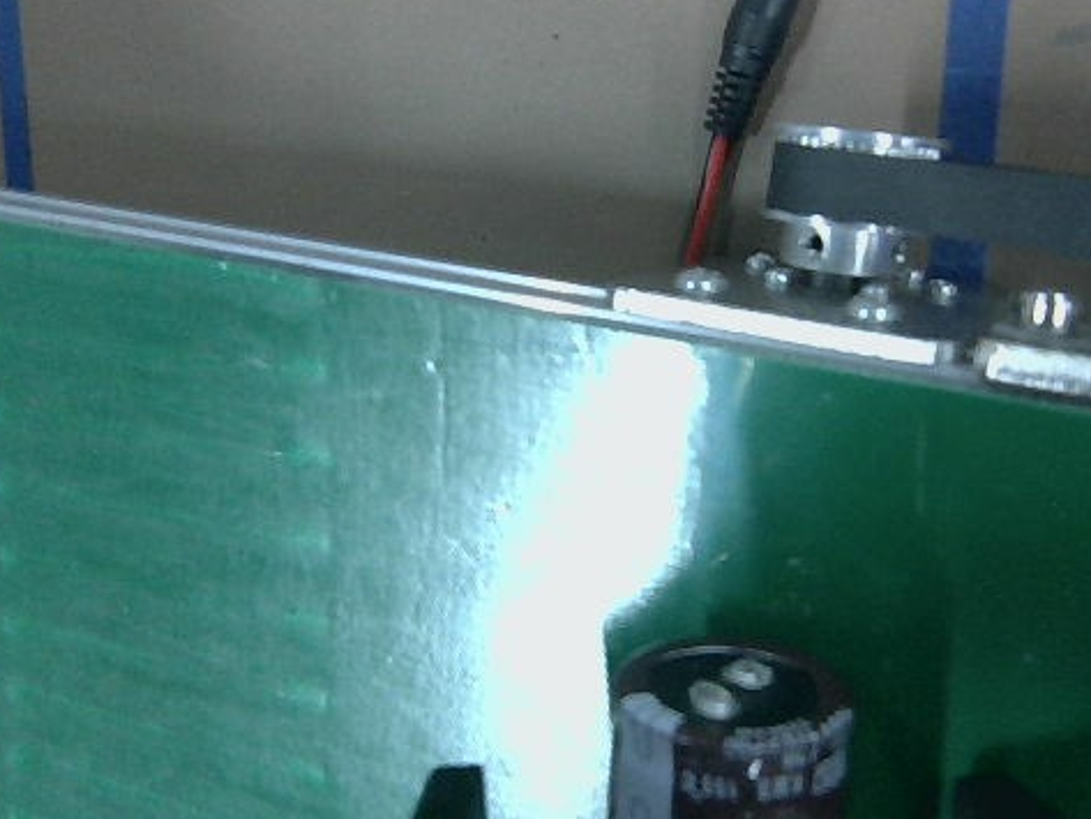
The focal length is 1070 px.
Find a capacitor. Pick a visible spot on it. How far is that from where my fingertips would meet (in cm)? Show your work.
Where the fingertips would meet: at (718, 806), depth ≈ 16.0 cm
Capacitor: at (727, 817), depth ≈ 12.7 cm
Ahead = object depth − fingertip depth = 12.7 − 16.0 = -3.3 cm
Right of the fingertips ≈ -0.1 cm
Down from the fingertips ≈ -1.1 cm
Distance = √(ahead² + right² + down²) = √((-3.3)² + (-0.1)² + (-1.1)²) = 3.5 cm
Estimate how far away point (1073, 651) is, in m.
0.132
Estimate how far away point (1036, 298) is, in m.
0.135
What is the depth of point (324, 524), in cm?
17.7
